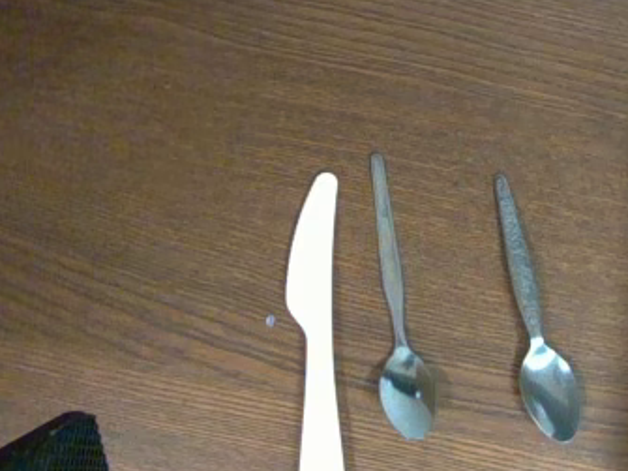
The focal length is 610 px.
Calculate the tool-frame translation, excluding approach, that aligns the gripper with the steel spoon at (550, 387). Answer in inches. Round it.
3 to the right and 5 down

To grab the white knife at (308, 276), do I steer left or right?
left

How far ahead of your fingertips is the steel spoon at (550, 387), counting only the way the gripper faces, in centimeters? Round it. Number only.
16

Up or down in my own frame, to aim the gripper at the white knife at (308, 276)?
down

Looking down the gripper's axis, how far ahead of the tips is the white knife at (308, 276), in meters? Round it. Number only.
0.19

